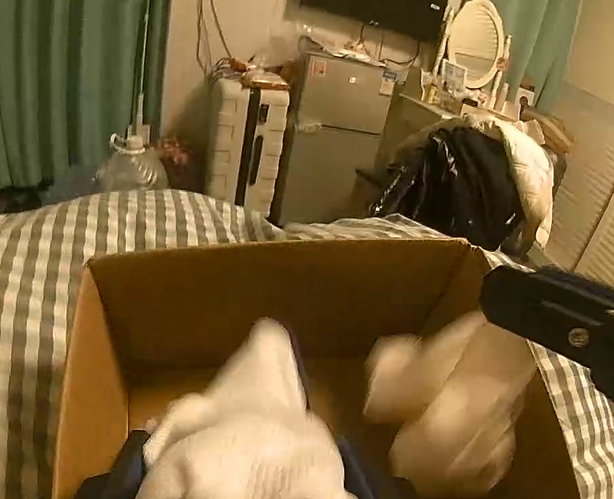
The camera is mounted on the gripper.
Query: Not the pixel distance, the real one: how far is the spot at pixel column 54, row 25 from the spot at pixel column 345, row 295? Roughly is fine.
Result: 1.9 metres.
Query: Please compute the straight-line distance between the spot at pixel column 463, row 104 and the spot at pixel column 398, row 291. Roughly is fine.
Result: 1.9 metres.
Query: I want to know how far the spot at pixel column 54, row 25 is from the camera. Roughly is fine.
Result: 1.4 metres.
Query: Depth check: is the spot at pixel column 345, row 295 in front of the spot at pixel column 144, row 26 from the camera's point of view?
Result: Yes.
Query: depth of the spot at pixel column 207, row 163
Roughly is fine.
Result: 1.7 metres.
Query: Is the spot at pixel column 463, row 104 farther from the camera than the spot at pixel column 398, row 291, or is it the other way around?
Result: The spot at pixel column 463, row 104.
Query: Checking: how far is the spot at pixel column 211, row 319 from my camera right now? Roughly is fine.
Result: 0.2 metres.
